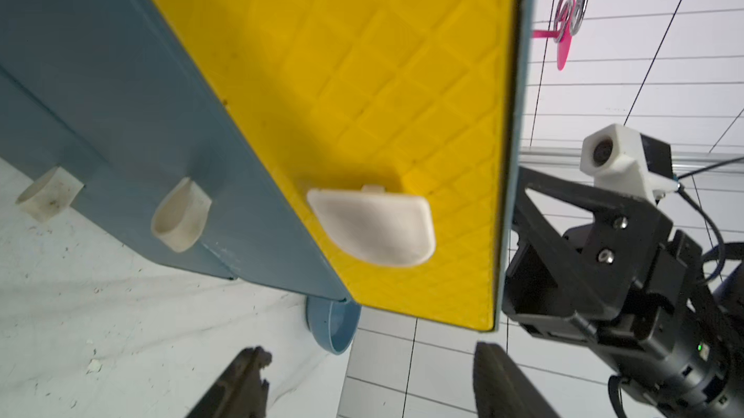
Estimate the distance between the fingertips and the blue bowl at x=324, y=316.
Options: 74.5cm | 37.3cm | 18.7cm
37.3cm
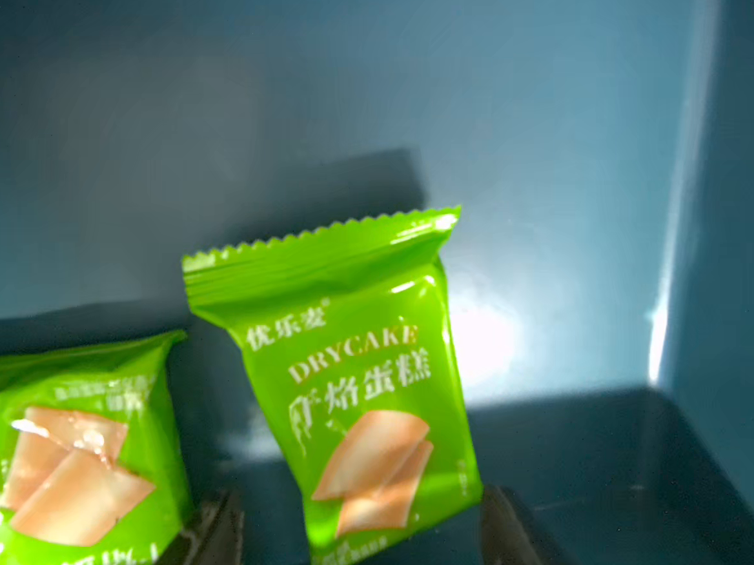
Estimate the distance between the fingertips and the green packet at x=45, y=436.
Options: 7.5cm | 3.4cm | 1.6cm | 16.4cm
7.5cm
